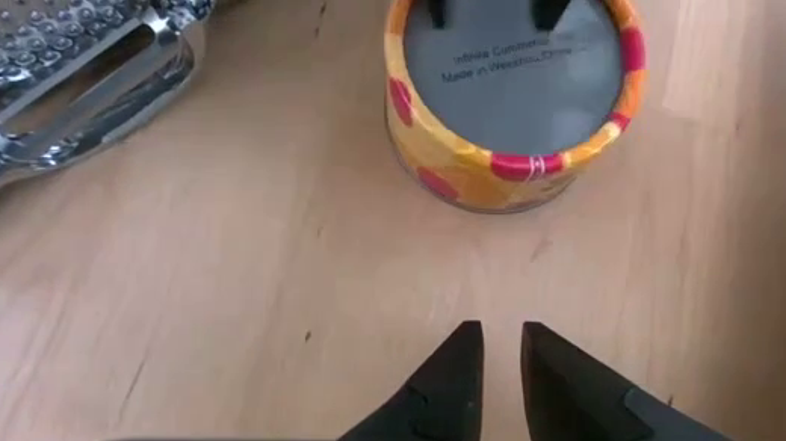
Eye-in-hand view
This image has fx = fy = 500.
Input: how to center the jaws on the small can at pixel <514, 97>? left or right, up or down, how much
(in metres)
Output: Right by 0.002 meters and up by 0.053 meters.
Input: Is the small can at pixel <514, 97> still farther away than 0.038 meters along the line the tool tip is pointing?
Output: No.
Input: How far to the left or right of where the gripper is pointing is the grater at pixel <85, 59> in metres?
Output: Left by 0.103 meters.
